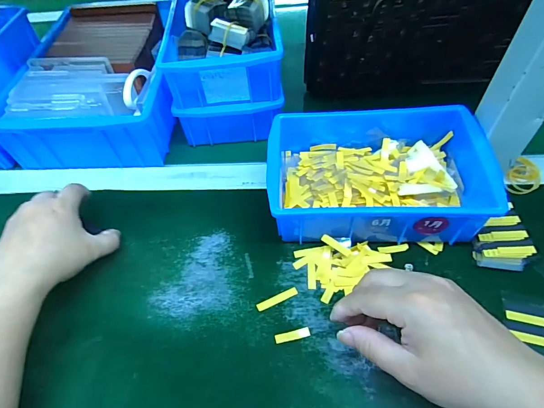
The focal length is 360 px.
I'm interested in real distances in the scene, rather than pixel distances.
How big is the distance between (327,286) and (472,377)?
0.146 metres

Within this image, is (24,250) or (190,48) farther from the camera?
(190,48)

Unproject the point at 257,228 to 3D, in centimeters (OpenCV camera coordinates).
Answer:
(-1.7, 2.6, 38.0)

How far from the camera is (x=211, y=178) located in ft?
1.392

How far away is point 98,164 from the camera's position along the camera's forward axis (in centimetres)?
44.7

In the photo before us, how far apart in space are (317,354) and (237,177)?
21.5 cm

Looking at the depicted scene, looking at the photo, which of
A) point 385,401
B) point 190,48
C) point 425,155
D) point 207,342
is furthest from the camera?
point 190,48

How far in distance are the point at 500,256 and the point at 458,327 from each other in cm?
16.6

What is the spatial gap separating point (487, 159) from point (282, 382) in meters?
0.264

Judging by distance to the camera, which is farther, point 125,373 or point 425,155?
point 425,155

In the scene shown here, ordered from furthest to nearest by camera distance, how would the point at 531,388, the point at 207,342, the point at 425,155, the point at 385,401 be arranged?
the point at 425,155, the point at 207,342, the point at 385,401, the point at 531,388

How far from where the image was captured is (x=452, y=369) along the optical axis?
20.7cm

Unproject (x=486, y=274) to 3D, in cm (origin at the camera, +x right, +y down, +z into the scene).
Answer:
(19.4, 6.4, 33.5)

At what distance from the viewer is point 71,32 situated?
0.527 meters

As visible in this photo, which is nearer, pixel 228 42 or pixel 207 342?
pixel 207 342

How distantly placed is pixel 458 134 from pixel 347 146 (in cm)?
11.2

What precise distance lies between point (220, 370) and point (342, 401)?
100mm

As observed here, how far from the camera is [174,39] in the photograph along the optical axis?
0.407 m

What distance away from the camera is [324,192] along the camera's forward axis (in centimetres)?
36.4

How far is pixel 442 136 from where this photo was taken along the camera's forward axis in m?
0.397

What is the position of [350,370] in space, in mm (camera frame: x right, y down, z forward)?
(63, 134, 293)

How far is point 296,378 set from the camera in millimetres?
291

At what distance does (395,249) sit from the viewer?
0.356 meters
